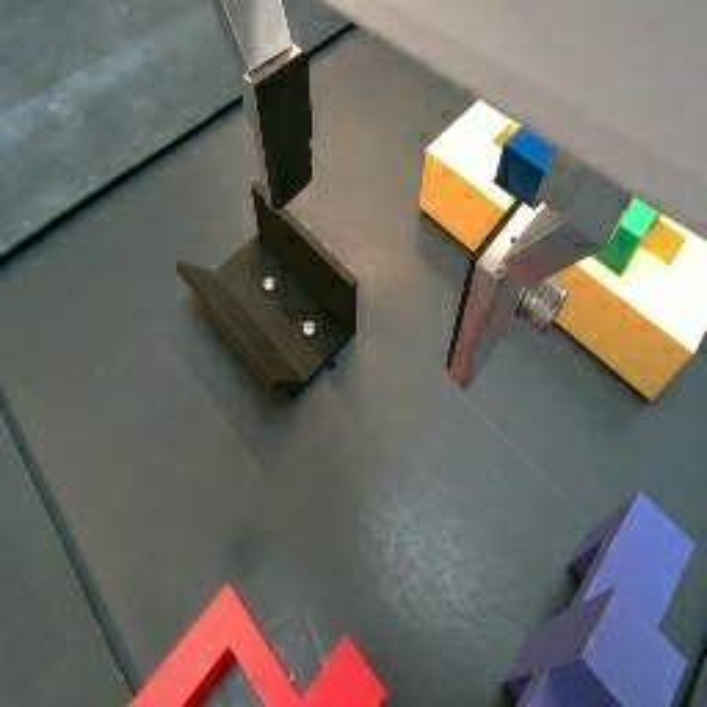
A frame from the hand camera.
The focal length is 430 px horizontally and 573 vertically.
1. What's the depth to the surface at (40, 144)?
Roughly 40.1 cm.
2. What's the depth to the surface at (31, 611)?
Roughly 24.3 cm.
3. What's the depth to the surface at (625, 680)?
Roughly 16.6 cm.
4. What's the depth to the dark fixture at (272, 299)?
Roughly 36.6 cm.
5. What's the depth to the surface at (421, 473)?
Roughly 30.7 cm.
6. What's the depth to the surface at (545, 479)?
Roughly 30.5 cm.
